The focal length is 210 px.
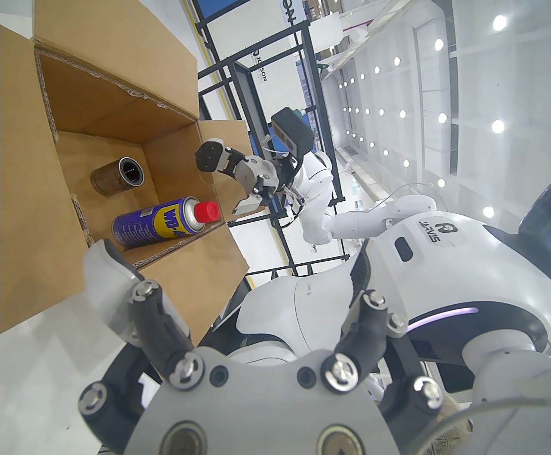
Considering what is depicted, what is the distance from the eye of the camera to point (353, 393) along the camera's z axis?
0.176 feet

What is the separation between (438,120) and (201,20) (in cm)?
423.0

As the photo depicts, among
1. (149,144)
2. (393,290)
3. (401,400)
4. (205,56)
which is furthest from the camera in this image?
(205,56)

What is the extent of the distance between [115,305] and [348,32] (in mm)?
5879

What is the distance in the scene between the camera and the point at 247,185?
347 millimetres

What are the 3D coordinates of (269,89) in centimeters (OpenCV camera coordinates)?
(8.1, -191.1, 273.1)

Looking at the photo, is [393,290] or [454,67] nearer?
[393,290]

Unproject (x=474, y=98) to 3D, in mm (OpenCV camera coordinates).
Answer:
(3246, -2036, 2851)

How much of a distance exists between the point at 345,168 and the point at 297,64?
3918mm

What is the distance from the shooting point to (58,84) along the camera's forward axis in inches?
8.39

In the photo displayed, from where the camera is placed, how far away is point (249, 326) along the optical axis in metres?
0.56

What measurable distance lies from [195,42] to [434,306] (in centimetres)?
325.0

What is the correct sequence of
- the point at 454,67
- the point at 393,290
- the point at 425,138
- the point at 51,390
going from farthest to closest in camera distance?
the point at 425,138 → the point at 454,67 → the point at 51,390 → the point at 393,290

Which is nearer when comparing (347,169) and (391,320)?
(391,320)

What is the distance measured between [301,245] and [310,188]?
3.36 metres

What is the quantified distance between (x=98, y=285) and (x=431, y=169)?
5491mm

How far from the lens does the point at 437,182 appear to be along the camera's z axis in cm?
400.9

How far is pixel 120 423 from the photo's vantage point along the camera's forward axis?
55 millimetres

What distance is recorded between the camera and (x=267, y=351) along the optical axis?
0.50 metres

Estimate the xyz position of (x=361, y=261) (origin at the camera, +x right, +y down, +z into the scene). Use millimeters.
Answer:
(52, 16, 109)

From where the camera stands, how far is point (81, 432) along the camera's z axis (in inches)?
9.85

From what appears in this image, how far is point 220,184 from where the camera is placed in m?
0.47

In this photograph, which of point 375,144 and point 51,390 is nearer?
point 51,390
